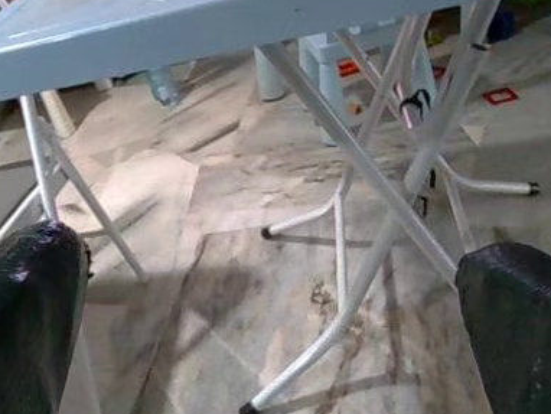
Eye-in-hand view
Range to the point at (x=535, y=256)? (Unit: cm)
Approx. 9.1 centimeters.
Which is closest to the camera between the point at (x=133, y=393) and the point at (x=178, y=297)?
The point at (x=133, y=393).
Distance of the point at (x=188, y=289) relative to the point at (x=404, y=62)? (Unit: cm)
Approx. 68.0 centimeters.
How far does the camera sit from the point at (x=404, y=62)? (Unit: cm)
Approx. 100.4 centimeters.
